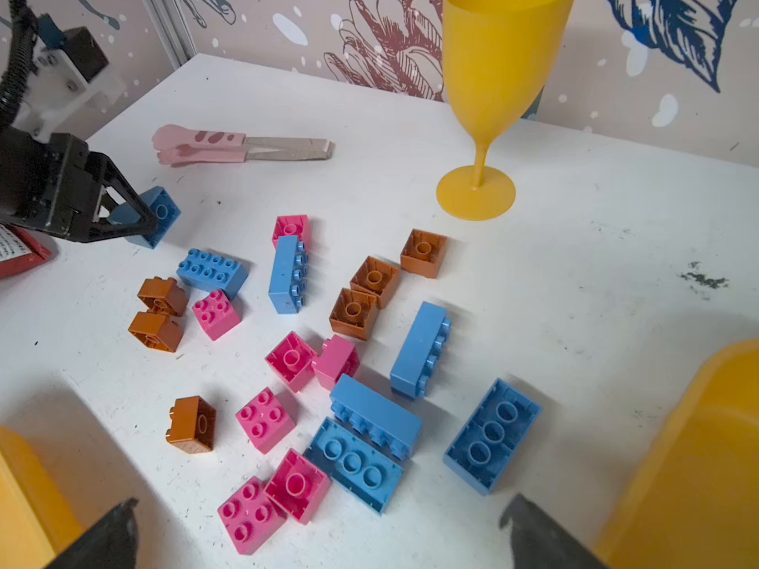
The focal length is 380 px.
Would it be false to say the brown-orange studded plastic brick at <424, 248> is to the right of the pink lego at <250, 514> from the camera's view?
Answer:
no
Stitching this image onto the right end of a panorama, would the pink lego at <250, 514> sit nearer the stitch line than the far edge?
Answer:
yes
